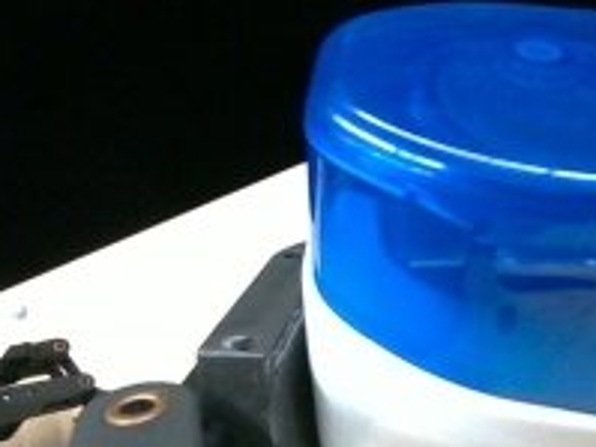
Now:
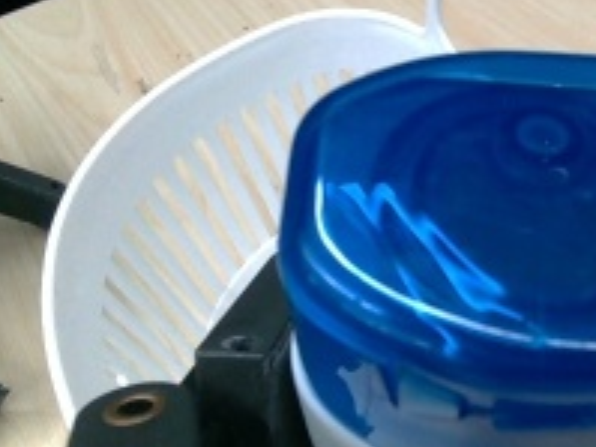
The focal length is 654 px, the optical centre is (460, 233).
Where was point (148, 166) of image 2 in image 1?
hidden
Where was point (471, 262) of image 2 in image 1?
moved
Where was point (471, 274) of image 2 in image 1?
moved
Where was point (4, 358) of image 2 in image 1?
out of view
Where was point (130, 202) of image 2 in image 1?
out of view
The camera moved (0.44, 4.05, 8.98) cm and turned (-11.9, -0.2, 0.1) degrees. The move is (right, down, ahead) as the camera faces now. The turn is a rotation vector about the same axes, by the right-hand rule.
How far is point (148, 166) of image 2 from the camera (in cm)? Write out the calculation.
Same point in image 1: hidden, so can't triangulate
Depth ≈ 16.7 cm
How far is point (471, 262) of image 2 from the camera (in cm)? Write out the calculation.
Same point in image 1: it moved, so can't triangulate
Depth ≈ 6.0 cm
